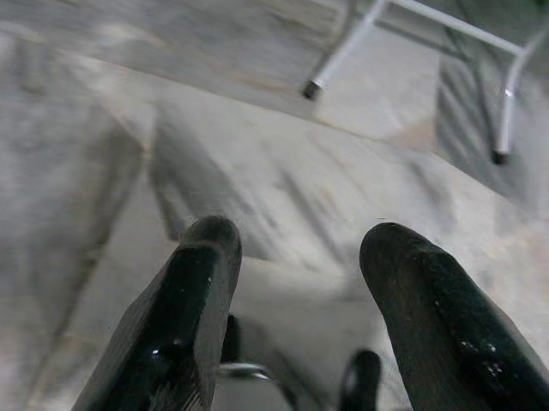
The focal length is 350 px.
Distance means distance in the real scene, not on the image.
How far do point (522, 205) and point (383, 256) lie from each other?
0.97m

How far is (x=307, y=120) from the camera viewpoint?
0.78m

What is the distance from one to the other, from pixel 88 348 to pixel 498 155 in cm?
97.9

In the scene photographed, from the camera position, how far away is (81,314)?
594 mm

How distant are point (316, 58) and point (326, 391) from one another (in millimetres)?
727

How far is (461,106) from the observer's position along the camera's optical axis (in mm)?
878

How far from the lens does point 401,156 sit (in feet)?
2.66

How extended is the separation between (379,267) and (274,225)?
614mm

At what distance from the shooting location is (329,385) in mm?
666

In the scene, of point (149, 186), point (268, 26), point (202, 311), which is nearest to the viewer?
point (202, 311)

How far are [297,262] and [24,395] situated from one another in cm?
50.3

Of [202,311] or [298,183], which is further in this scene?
[298,183]

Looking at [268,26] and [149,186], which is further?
[268,26]

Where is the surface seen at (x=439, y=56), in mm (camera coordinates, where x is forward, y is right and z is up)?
(891, 411, 389)

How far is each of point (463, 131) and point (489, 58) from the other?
0.797 feet

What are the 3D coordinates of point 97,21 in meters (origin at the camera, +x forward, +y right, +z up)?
(0.810, -0.430, 0.439)

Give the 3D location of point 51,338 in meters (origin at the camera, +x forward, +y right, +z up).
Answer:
(0.576, -0.380, -0.218)

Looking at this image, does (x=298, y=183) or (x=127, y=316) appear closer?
(x=127, y=316)

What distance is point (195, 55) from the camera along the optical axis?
80.7 cm

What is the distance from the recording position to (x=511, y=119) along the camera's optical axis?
910mm

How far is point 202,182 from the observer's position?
0.69m

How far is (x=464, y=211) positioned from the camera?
82.1cm

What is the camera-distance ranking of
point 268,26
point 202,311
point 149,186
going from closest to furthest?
point 202,311, point 149,186, point 268,26
